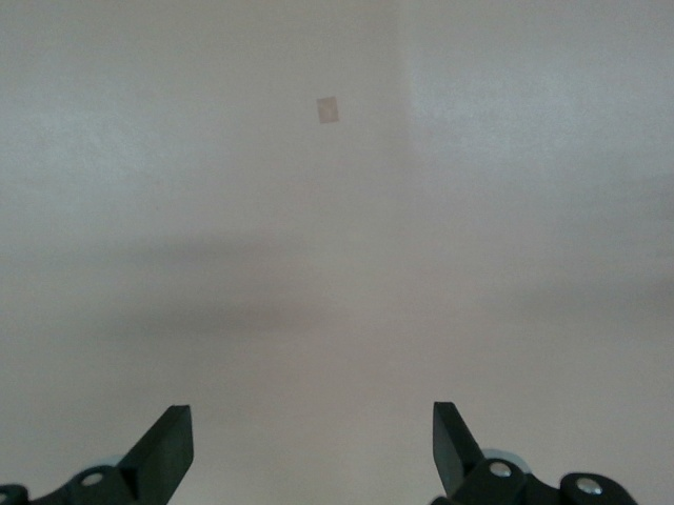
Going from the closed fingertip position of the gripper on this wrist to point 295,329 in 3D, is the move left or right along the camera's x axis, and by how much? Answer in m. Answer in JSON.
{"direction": "left", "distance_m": 0.050}

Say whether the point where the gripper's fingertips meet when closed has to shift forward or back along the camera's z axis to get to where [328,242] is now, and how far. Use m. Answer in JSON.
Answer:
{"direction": "forward", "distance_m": 0.362}

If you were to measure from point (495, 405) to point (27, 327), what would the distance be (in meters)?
0.655

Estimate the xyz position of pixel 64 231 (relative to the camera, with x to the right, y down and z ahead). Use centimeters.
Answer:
(-36.2, -3.3, 53.1)

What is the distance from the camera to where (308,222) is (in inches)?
20.55

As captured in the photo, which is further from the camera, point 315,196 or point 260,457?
point 260,457

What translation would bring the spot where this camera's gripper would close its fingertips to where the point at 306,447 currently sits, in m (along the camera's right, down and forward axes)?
(-0.037, 0.212, 0.419)

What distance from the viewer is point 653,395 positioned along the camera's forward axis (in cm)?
55.6

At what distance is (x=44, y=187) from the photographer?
1.708 ft

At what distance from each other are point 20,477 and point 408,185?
0.700 metres

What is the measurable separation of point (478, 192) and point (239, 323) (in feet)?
1.166

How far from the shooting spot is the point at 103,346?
56.0 centimetres

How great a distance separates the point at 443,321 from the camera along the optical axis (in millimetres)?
543

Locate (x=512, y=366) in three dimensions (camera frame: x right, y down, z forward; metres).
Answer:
(0.234, 0.149, 0.553)

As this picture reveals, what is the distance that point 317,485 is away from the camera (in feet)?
1.951

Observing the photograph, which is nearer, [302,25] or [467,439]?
[467,439]

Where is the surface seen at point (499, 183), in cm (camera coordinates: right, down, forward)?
(19.9, -9.2, 50.7)

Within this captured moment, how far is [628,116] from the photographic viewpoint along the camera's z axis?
1.603 ft

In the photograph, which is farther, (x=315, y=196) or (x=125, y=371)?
(x=125, y=371)

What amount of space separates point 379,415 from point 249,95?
17.99 inches

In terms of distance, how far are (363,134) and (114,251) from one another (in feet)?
1.178

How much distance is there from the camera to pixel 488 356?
0.551m

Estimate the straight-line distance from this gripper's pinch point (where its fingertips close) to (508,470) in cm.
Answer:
8.2

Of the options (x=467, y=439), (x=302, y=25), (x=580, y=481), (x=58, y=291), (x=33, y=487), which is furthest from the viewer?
(x=33, y=487)

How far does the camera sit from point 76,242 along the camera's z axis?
21.00 inches

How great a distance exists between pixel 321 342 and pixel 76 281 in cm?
34.0

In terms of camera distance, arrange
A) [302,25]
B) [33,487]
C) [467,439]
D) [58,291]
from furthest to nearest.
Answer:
[33,487] → [58,291] → [302,25] → [467,439]
